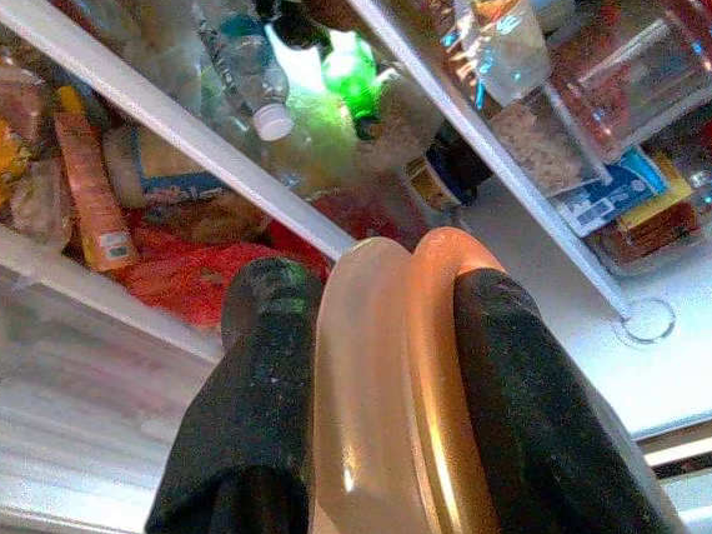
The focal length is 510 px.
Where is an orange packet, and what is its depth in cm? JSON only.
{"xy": [109, 248], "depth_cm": 46.9}
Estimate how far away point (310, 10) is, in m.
0.57
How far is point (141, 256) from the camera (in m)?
0.50
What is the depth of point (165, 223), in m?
0.51
